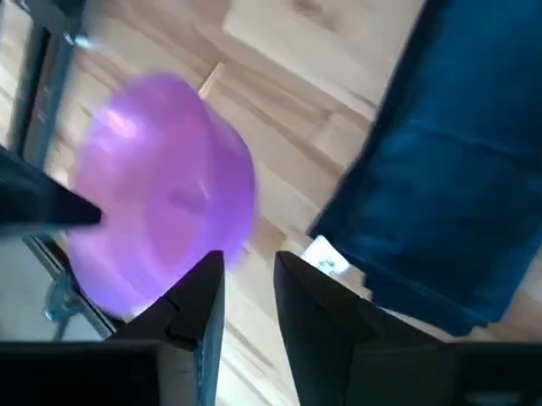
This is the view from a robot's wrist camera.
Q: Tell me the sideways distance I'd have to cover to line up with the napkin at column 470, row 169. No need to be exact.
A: 0.17 metres to the right
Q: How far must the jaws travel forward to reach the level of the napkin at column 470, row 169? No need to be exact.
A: Approximately 0.16 metres
